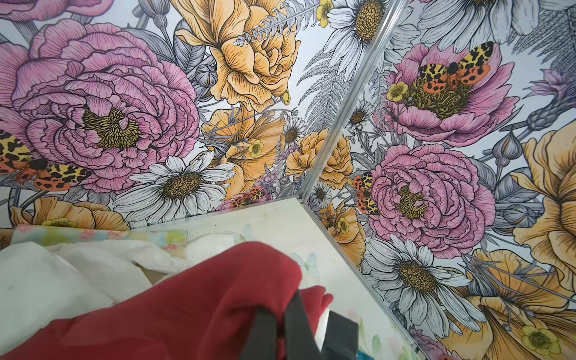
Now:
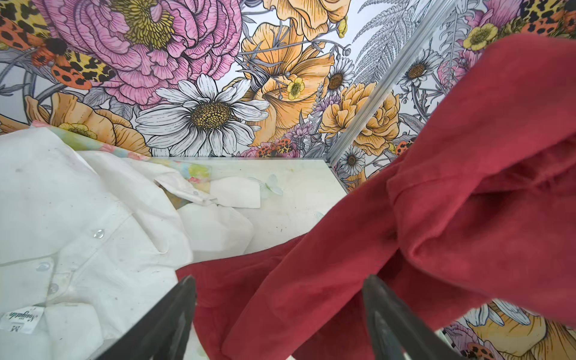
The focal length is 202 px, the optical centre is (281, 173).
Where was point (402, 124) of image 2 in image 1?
[355, 161]
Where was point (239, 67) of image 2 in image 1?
[202, 144]
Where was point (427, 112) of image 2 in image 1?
[371, 150]
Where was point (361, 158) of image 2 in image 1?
[327, 192]
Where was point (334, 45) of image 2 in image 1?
[282, 111]
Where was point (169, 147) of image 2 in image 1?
[147, 218]
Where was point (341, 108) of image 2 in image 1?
[302, 153]
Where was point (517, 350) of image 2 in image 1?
[477, 356]
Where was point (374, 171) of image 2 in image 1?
[340, 203]
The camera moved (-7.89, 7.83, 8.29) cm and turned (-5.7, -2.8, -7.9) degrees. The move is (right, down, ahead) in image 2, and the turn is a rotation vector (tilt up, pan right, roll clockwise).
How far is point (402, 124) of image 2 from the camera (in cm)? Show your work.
Match in image 1: (355, 161)
Lens distortion: small
Without the rotation = (355, 161) rotated by (5.7, 2.8, 7.9) degrees = (369, 152)
Shift in x = 369 - 402 = -33 px
Pixels from centre = 369 - 281 = 88 px
Depth = (focal length × move right - pixels from centre × move ahead) / shift = (202 × (-7.89) - 88 × 8.29) / (-33) = (-1593.78 - 729.52) / (-33) = -2323.3 / (-33) = 70.4 cm
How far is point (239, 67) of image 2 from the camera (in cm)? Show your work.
Match in image 1: (202, 144)
Lens distortion: small, but non-square pixels can throw off triangulation
Depth ≈ 49.4 cm
